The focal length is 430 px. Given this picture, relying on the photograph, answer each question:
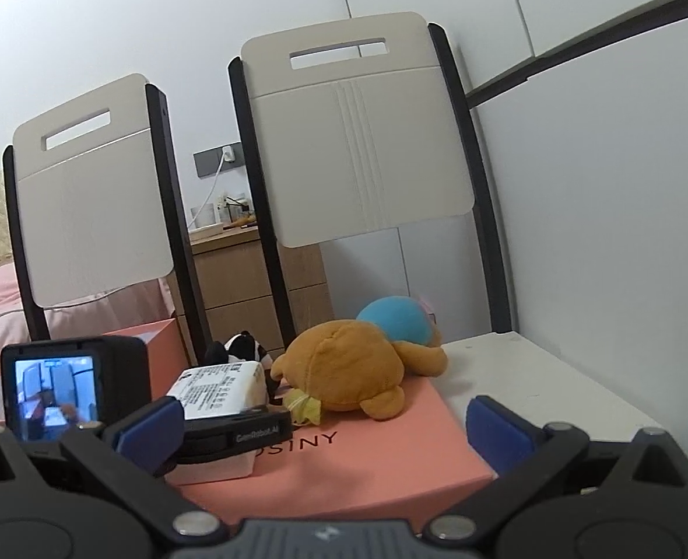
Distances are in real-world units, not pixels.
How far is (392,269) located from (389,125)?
0.97 meters

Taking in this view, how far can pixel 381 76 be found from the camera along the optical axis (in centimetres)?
60.6

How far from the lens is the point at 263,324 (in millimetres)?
1112

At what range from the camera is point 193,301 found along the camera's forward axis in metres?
0.62

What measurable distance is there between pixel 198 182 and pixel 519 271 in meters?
1.17

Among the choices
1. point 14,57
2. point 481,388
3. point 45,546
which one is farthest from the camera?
point 14,57

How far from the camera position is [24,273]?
617mm

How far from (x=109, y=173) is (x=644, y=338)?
74.1 cm

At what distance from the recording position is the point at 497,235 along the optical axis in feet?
2.02

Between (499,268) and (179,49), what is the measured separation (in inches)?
53.74

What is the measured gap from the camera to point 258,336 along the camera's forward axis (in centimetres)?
111.5

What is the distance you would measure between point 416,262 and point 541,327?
33.57 inches

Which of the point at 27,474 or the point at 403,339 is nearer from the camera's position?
the point at 27,474

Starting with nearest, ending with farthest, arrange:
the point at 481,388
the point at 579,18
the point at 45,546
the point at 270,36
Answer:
the point at 45,546 < the point at 579,18 < the point at 481,388 < the point at 270,36

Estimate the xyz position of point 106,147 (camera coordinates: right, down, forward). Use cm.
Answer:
(-37.7, -21.5, 60.4)

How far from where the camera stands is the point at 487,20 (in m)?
0.49

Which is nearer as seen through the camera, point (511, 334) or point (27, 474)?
point (27, 474)

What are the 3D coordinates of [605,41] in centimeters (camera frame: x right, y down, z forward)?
(23.6, -21.4, 29.6)

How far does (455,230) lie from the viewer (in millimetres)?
899

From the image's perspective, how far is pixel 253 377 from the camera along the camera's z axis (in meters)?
0.39

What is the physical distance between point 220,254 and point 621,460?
3.496 ft

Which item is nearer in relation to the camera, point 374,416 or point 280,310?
point 374,416

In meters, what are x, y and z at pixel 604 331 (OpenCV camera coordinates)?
(0.276, 0.051, 0.399)
